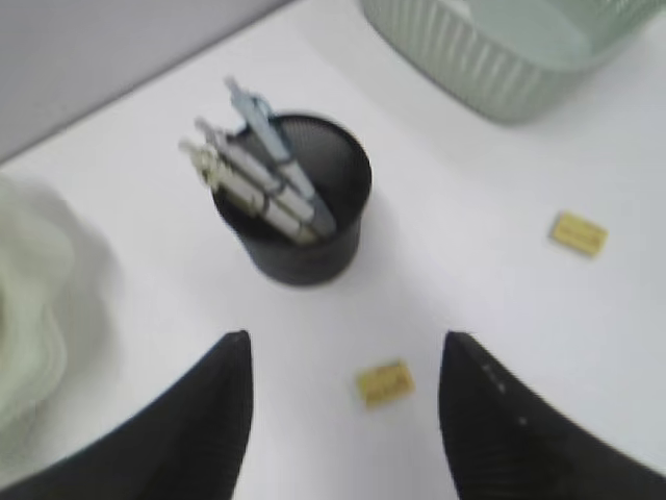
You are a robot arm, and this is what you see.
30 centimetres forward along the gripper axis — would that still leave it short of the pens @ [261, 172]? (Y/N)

N

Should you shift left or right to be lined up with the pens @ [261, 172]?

left

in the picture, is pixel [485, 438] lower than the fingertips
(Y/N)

Y

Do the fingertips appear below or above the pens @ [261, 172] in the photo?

below

